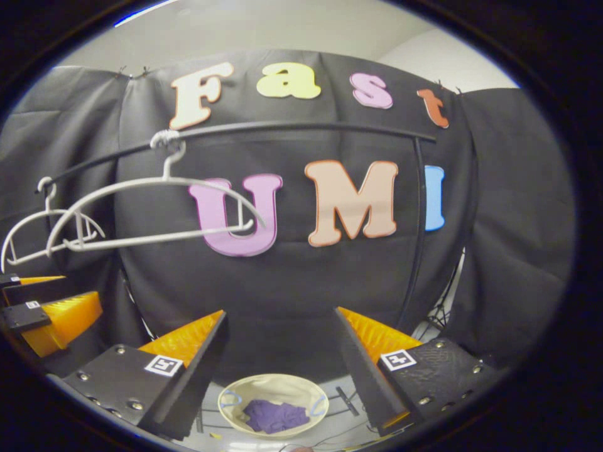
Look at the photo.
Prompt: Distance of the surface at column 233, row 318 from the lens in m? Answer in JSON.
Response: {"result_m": 0.663}

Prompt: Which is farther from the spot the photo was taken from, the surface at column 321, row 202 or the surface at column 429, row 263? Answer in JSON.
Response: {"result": "surface at column 429, row 263"}

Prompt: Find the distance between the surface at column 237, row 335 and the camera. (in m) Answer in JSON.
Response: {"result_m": 0.671}

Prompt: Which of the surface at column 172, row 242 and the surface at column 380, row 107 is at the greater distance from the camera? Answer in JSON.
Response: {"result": "surface at column 380, row 107"}

